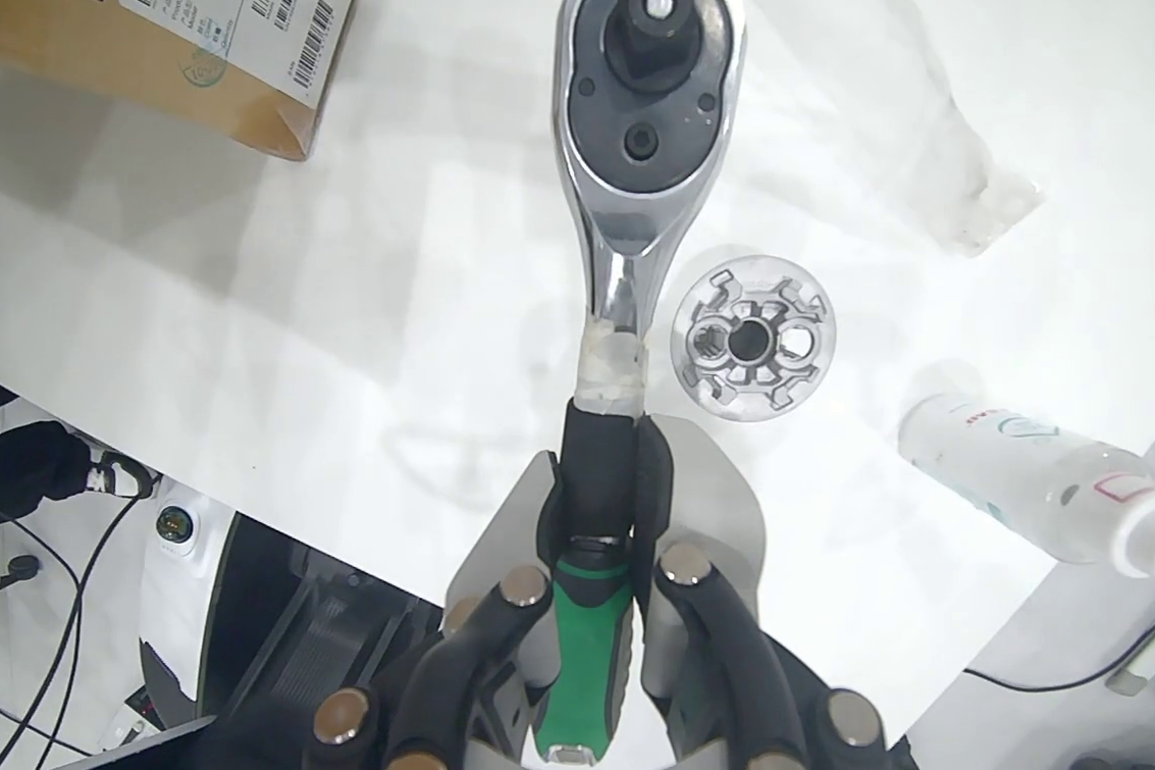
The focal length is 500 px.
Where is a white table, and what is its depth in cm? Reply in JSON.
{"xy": [285, 300], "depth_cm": 24.4}
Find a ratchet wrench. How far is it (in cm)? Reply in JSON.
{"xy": [647, 111], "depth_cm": 8.9}
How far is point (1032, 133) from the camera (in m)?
0.20
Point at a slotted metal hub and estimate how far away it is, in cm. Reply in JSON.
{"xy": [755, 349], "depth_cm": 17.9}
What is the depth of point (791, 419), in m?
0.24
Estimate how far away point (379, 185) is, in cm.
22.4
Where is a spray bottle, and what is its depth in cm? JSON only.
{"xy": [1041, 489], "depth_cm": 15.3}
